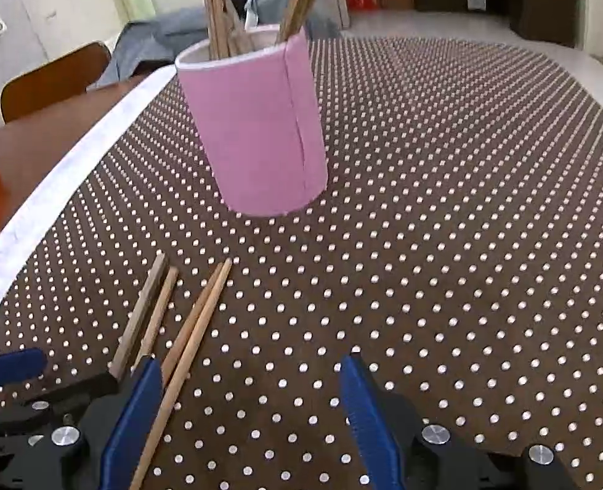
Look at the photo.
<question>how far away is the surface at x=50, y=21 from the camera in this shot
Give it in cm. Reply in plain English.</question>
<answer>The distance from the camera to the surface at x=50, y=21 is 124.4 centimetres.</answer>
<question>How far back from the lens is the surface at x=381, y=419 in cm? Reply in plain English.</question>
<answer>From the lens, the surface at x=381, y=419 is about 8.4 centimetres away.</answer>
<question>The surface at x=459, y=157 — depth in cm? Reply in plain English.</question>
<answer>In this image, the depth of the surface at x=459, y=157 is roughly 28.5 centimetres.</answer>
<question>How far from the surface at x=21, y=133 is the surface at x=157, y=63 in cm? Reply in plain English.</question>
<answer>A string stretched from the surface at x=157, y=63 to the surface at x=21, y=133 would measure 30.1 centimetres.</answer>
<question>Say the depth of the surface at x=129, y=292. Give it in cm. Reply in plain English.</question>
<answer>The distance from the camera to the surface at x=129, y=292 is 23.1 centimetres.</answer>
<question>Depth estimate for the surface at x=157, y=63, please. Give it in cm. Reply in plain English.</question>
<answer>The distance between the lens and the surface at x=157, y=63 is 64.2 centimetres.</answer>
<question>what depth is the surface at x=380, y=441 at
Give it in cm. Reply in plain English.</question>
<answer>From the lens, the surface at x=380, y=441 is about 7.8 centimetres away.</answer>
